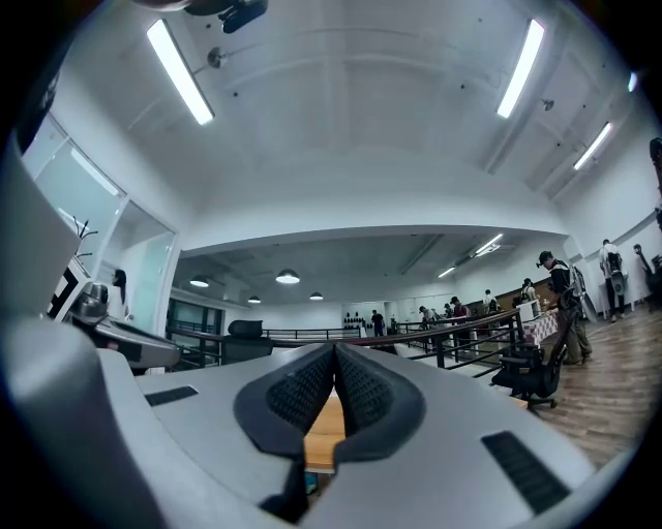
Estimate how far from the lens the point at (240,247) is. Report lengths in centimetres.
208.5 cm

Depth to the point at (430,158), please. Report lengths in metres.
2.300 m

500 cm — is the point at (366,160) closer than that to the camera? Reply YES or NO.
YES

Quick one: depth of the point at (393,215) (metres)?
1.874 m

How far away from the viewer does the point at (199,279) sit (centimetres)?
381.8 cm

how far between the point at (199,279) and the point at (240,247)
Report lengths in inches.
127.9 in

